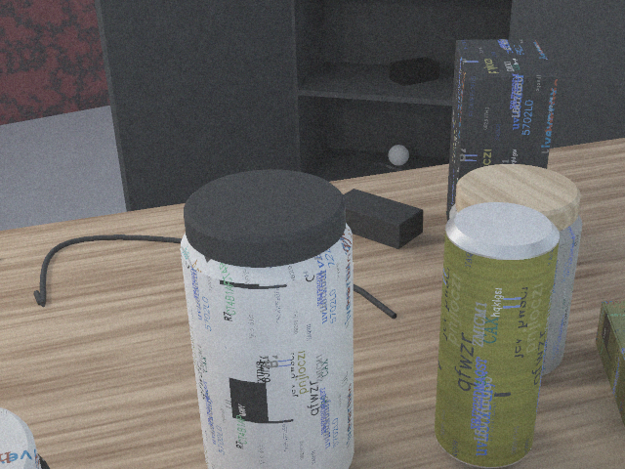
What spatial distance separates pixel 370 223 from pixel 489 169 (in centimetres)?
17.3

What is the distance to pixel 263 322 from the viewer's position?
1.156ft

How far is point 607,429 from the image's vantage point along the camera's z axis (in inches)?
17.81

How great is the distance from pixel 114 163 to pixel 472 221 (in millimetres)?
2289

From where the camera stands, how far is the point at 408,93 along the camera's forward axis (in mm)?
1390

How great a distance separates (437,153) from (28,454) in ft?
4.589

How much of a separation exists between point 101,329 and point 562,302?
0.301 m

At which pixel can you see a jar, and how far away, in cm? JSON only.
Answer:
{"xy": [271, 319], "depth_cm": 35.2}

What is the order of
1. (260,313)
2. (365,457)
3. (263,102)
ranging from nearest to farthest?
(260,313)
(365,457)
(263,102)

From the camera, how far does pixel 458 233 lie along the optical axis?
14.94 inches

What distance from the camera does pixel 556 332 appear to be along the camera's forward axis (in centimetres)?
47.6

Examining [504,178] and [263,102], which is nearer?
[504,178]

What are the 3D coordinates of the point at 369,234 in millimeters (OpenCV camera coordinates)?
(46, 0, 651)

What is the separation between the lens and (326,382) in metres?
0.380

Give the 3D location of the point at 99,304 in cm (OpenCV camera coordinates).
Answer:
(-15.2, 5.0, 58.1)

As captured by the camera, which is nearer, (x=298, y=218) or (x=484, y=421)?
(x=298, y=218)

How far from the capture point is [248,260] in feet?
1.121

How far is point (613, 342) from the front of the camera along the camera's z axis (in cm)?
48.0
